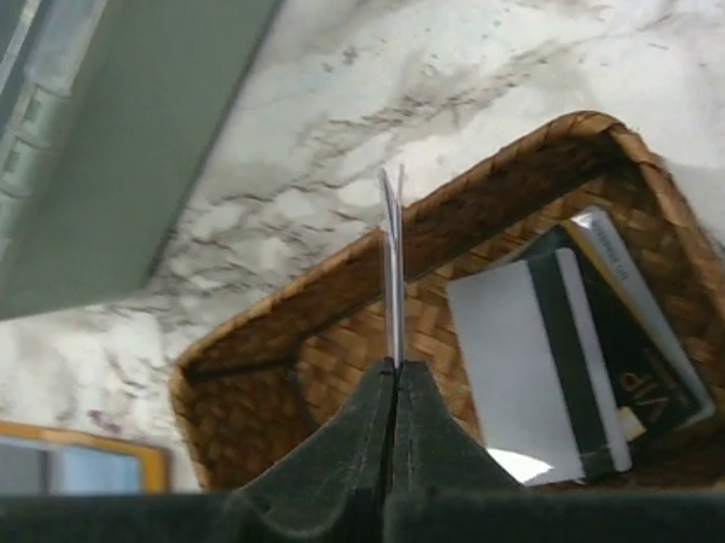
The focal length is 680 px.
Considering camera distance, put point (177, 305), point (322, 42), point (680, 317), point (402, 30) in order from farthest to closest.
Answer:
point (177, 305) > point (322, 42) > point (402, 30) > point (680, 317)

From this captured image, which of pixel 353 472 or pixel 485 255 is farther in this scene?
pixel 485 255

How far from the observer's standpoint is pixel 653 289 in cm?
24.3

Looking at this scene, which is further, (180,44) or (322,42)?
(322,42)

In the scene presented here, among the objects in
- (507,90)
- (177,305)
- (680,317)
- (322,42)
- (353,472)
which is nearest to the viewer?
(353,472)

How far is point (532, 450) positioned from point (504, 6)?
0.180 m

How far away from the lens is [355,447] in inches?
3.71

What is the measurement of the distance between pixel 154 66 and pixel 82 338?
0.183 m

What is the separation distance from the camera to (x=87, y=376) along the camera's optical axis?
15.69 inches

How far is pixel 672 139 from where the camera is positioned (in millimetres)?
243

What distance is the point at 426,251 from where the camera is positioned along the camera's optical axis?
0.863 ft

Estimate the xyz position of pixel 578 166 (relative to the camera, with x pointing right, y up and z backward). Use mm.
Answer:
(77, 37, -236)

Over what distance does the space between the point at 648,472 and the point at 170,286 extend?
25.2cm

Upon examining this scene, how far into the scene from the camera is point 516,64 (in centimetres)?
27.4

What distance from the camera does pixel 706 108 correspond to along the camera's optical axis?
237 millimetres

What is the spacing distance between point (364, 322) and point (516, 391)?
78 mm

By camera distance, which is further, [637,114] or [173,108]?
[173,108]

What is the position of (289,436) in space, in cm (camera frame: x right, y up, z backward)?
(-3.2, -7.3, -30.4)

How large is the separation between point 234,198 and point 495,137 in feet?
0.452

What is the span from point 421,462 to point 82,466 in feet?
1.136

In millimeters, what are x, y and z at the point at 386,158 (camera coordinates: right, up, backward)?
(11, 50, -303)

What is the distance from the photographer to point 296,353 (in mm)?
322

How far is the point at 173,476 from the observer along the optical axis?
361 mm
